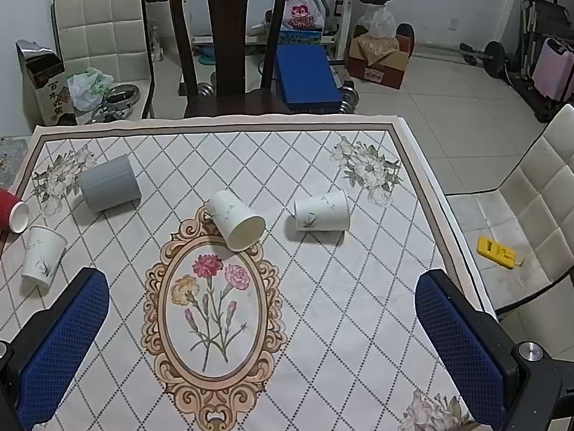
Would the white cup @ (242,228) have to shift left in the image to move horizontally toward the grey cup @ (109,184)? -> yes
If objects are stored in an array ordered by image column, with index 0 at the left, which gets the last index: the white cup @ (242,228) or the grey cup @ (109,184)? -> the white cup
